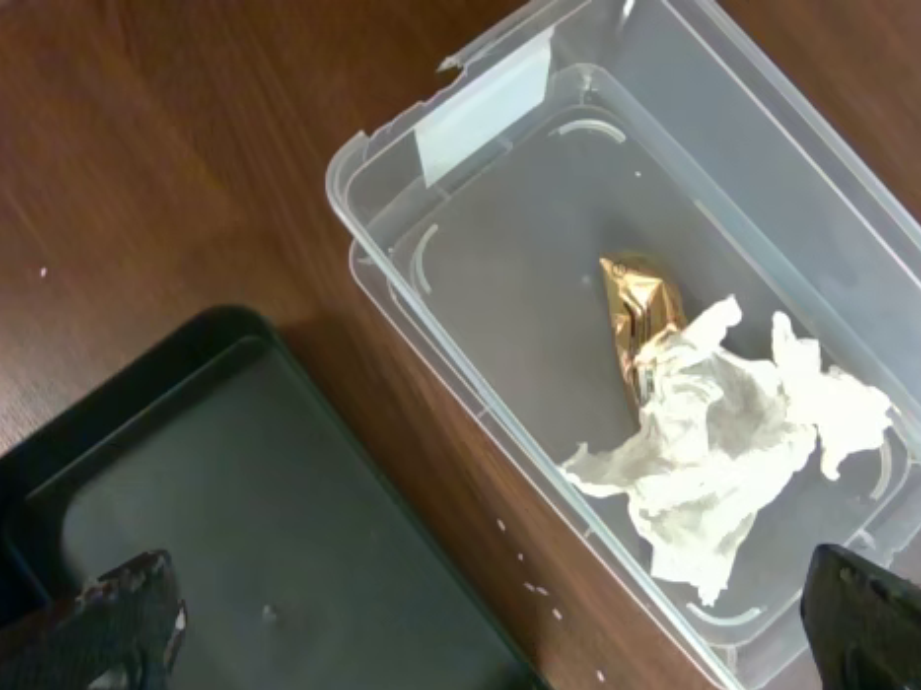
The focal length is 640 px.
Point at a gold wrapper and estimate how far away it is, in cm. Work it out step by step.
Pixel: (643, 296)
Endpoints: (615, 334), (684, 322)
Apparent span = √((684 − 615)² + (334 − 322)²) = 70 px
Actual span ≈ 3.7 cm
Depth = focal length × actual span ÷ apparent span = 640 × 3.7 ÷ 70 = 33.8 cm
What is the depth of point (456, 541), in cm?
34.1
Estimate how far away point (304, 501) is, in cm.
33.7
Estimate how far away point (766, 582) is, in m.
0.34
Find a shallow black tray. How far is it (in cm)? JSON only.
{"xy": [206, 464], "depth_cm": 33.6}
